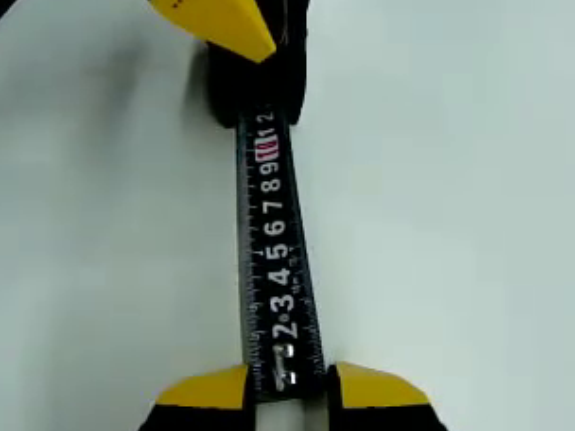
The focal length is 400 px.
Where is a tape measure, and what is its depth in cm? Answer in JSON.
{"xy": [284, 354], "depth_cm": 11.3}
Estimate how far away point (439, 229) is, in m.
0.160
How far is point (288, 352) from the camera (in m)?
0.113
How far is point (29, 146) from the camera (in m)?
0.191
